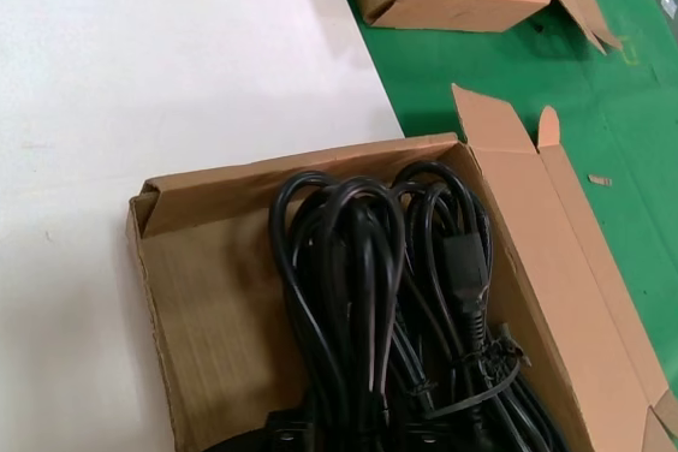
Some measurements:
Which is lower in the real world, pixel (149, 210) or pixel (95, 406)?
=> Pixel (95, 406)
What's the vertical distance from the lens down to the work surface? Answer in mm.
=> 215 mm
